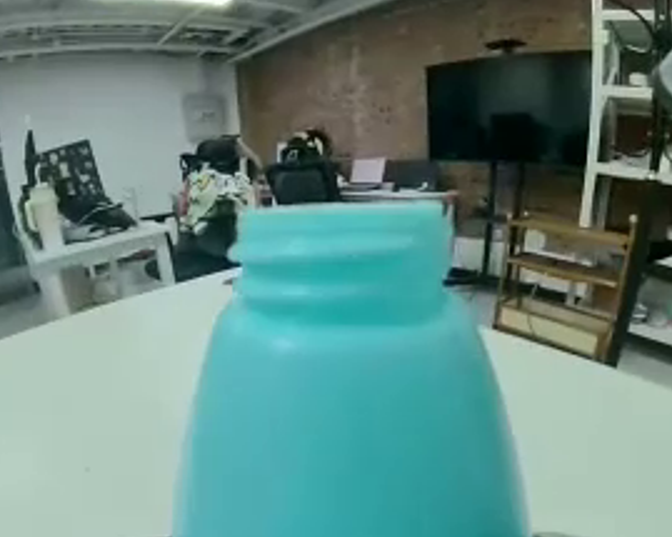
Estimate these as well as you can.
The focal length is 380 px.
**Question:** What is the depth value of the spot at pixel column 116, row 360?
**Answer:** ~0.40 m

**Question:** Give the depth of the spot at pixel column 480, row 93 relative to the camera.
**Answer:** ~2.47 m

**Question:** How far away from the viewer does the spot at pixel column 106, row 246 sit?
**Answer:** ~1.50 m

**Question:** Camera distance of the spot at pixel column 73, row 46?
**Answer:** ~3.62 m

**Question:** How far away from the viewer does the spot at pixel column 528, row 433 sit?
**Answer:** ~0.25 m

